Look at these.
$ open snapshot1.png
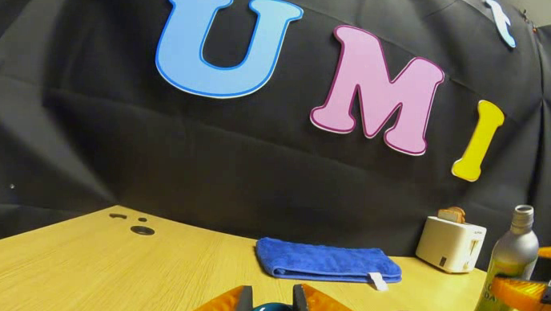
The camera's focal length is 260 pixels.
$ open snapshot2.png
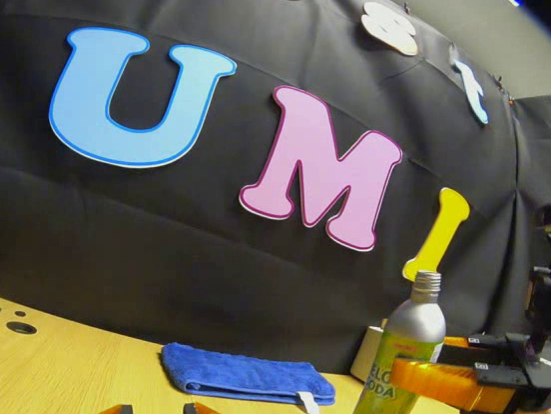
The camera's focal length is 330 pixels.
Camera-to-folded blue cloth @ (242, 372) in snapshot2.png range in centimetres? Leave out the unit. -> 50.2
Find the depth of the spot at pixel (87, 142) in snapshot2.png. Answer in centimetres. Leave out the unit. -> 52.5
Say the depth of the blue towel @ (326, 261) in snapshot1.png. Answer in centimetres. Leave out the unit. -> 50.6
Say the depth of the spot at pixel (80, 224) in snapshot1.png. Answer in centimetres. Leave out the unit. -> 41.1
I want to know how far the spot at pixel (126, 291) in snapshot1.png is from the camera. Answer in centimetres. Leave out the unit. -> 24.8
